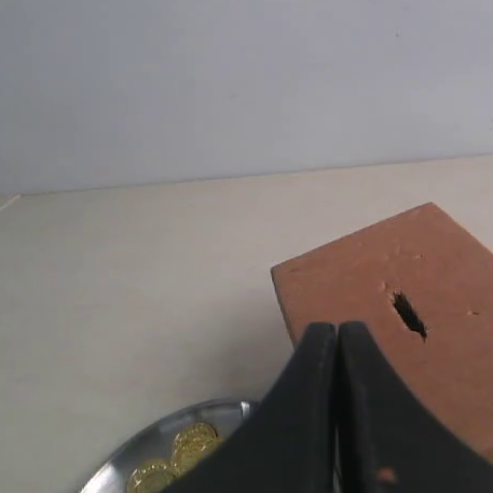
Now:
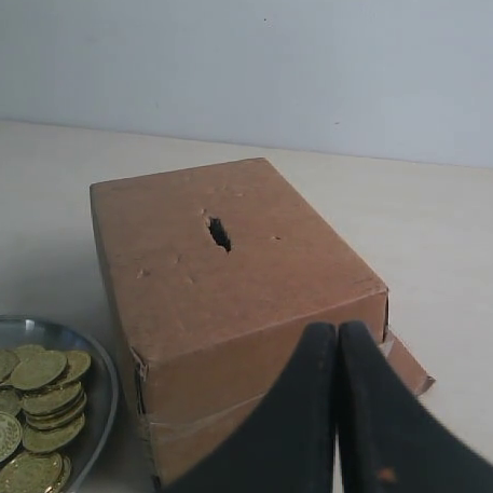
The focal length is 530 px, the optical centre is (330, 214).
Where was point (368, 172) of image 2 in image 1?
out of view
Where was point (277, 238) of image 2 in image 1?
[475, 314]
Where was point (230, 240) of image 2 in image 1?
[422, 321]
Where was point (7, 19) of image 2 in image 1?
[162, 95]
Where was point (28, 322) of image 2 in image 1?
[243, 404]
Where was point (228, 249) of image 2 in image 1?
[423, 336]
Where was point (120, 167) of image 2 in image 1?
[284, 214]
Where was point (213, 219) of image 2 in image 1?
[397, 295]
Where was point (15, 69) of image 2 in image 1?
[178, 137]
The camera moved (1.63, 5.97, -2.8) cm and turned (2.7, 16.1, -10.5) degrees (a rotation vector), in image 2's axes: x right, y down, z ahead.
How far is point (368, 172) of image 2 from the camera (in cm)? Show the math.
In image 1: out of view, so can't triangulate
Depth: about 67.1 cm
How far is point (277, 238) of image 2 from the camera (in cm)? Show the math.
In image 1: (475, 314)
Lens distortion: small
Corrected for the turn = (475, 314) rotated by (-2.7, -16.1, 10.5) degrees = (302, 347)
Disparity in y = 347 - 238 = 109 px
Pixels from centre = 347 - 214 = 133 px
Depth = (focal length * move down - pixels from centre * move ahead) / disparity = (530 * 5.97 - 133 * (-2.8)) / 109 = (3164.1 - (-372.4)) / 109 = 3536.5 / 109 = 32.4 cm
